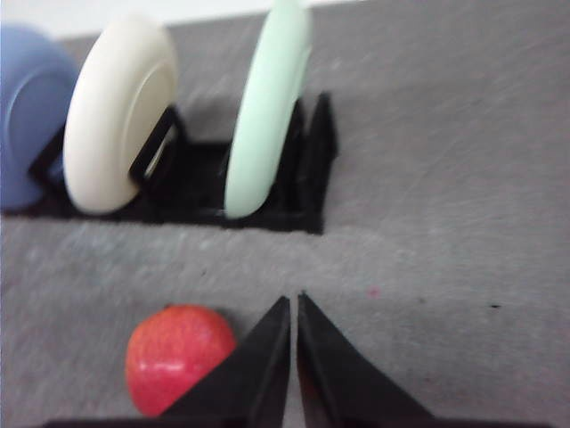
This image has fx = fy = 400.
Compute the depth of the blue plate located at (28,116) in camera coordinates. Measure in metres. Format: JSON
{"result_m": 0.406}
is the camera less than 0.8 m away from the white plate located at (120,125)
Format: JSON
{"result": true}
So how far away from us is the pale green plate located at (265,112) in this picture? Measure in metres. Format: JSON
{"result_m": 0.272}
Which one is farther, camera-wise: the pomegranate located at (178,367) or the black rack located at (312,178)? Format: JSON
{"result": "black rack"}
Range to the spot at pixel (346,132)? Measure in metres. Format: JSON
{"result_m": 0.471}
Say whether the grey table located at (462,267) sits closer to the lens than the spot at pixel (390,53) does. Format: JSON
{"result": true}
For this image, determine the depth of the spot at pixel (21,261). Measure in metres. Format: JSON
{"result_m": 0.447}
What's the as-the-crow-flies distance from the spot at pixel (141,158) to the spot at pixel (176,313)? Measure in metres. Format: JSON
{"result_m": 0.176}
